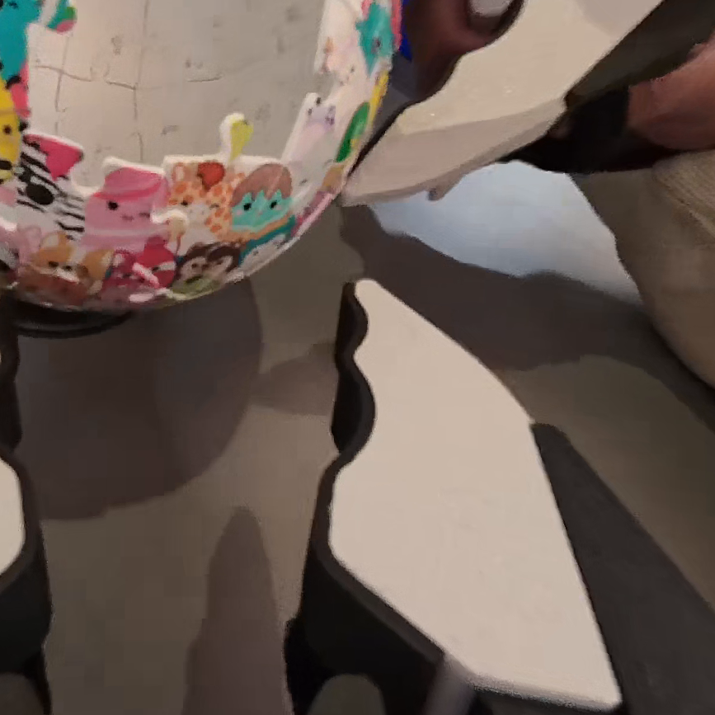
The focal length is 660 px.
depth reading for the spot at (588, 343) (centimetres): 34.3
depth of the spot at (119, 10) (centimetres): 9.1
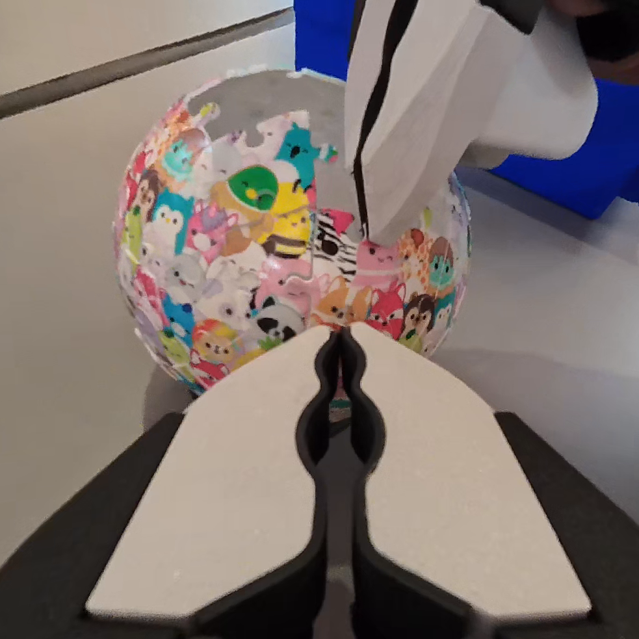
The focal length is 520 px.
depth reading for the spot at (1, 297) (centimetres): 25.9
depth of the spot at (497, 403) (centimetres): 25.8
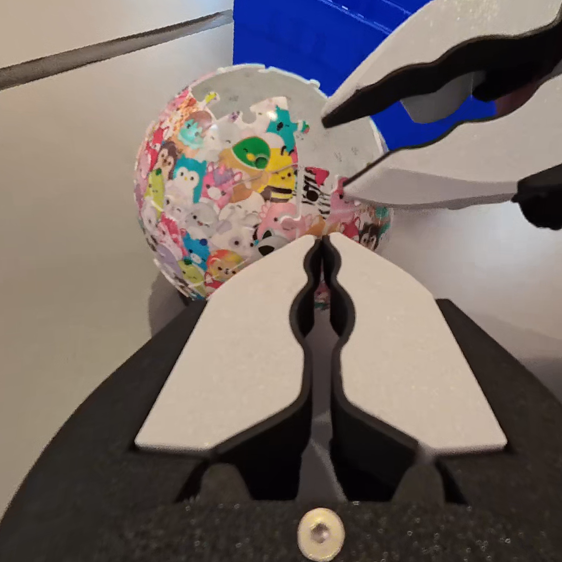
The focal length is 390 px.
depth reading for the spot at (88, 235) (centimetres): 25.1
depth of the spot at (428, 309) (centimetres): 8.9
